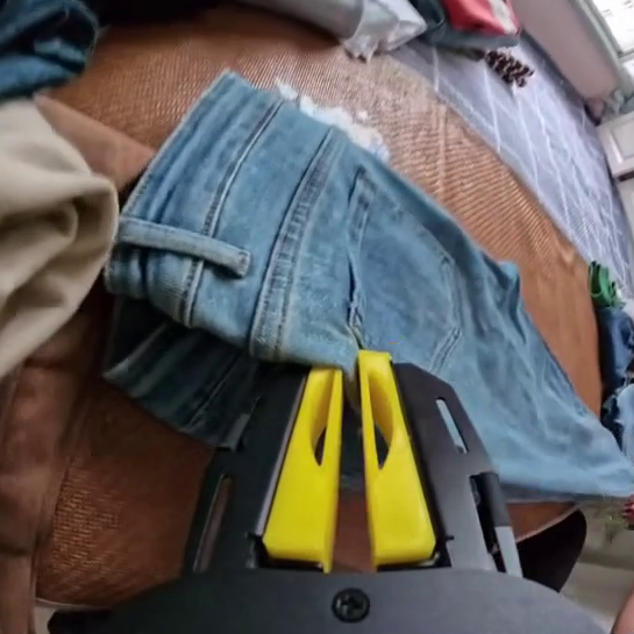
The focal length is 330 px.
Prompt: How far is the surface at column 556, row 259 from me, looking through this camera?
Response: 968 mm.

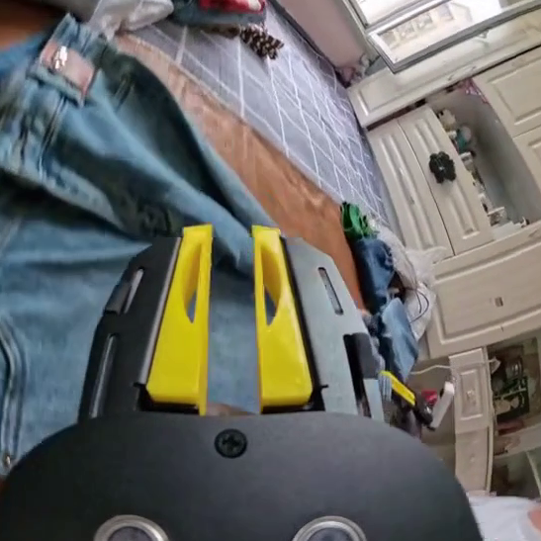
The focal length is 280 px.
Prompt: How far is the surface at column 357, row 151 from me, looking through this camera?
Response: 2572 mm.

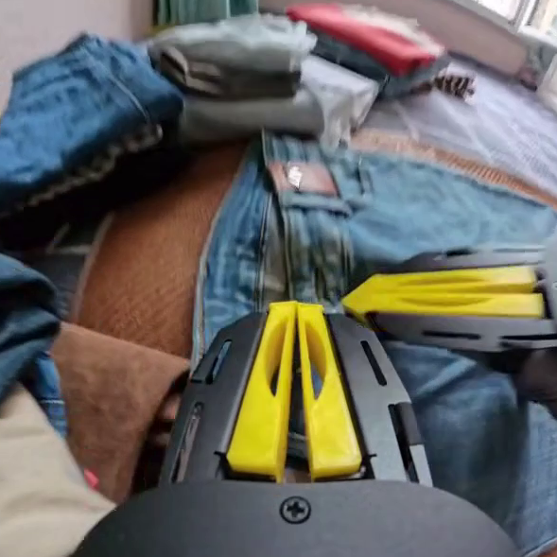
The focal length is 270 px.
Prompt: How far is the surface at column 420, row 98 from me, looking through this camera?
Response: 856 mm.

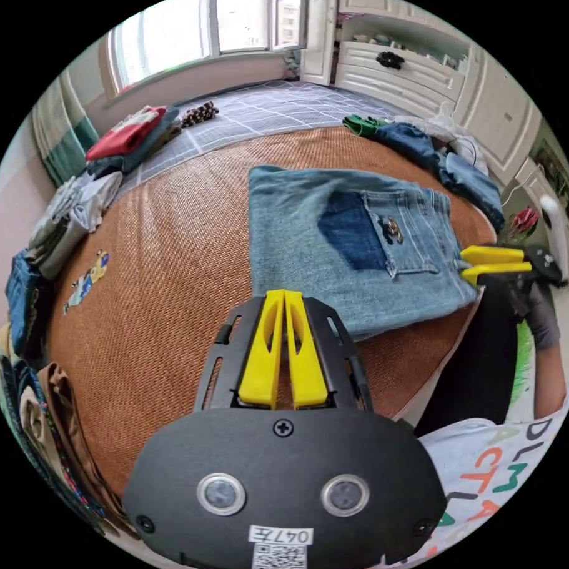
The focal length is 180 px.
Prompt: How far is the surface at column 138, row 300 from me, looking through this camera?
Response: 309 mm.

